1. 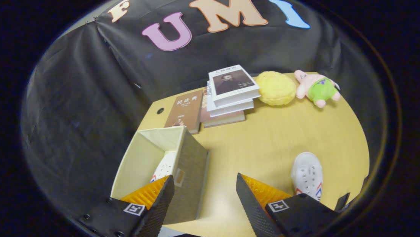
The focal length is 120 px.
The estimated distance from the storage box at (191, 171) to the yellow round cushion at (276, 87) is 412 mm.
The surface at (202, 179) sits 334 mm from the camera.
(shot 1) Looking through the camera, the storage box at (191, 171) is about 279 mm away.
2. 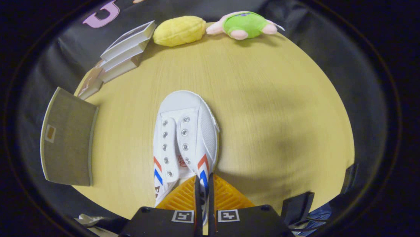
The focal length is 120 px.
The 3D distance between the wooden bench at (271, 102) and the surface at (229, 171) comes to 155 mm.
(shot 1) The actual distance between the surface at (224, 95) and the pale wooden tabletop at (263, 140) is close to 214 mm.
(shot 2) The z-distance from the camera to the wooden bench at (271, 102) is 209 mm.
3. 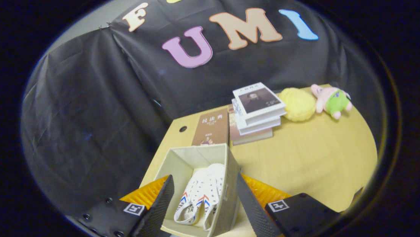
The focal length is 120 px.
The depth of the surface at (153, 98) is 984 mm.
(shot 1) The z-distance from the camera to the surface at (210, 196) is 296 mm.
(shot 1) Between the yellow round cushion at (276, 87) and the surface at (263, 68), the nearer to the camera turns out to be the yellow round cushion at (276, 87).
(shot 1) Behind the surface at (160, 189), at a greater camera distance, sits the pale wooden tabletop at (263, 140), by 277 mm.
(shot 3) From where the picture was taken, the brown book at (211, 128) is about 593 mm away.
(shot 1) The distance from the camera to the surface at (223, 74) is 561 mm.
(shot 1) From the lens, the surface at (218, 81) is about 519 mm away.
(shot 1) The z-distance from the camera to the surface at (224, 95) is 419 mm.
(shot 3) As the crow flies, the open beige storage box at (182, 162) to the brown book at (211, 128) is 246 mm.
